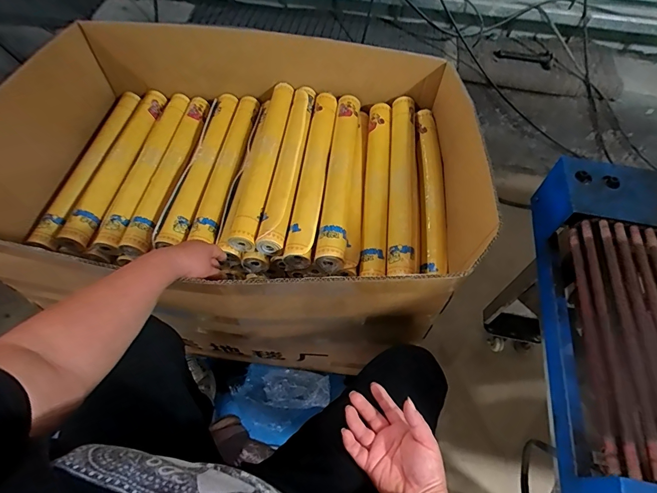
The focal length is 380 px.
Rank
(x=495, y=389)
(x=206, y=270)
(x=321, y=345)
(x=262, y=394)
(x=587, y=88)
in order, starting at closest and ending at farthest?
1. (x=206, y=270)
2. (x=321, y=345)
3. (x=262, y=394)
4. (x=495, y=389)
5. (x=587, y=88)

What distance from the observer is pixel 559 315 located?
625 millimetres

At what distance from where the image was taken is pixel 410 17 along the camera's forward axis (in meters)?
1.45

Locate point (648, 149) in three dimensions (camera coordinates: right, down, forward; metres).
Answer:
(1.175, -0.356, 1.390)

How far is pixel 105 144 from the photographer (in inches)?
36.62

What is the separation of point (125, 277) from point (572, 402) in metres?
0.65

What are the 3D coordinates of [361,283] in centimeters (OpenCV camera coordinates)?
(5.1, 5.7, 58.2)

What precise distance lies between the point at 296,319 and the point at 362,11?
47.89 inches

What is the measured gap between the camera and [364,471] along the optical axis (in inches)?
18.94

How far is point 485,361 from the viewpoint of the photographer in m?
1.21

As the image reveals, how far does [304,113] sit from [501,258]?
1.01 m

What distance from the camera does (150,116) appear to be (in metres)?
1.02

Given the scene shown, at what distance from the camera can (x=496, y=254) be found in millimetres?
1520

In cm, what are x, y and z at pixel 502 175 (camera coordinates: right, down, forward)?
(75.3, -30.9, 163.7)

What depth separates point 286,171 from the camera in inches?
33.36

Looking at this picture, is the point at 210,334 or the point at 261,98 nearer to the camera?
the point at 210,334

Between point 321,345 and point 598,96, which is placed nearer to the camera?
point 321,345

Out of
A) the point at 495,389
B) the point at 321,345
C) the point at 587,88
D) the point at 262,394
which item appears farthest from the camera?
the point at 587,88

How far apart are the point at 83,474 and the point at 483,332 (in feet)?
3.89

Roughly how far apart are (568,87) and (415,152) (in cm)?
77.7

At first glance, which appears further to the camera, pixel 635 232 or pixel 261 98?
pixel 261 98

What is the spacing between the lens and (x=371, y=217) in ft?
2.80

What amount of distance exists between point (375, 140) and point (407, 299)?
0.47 meters
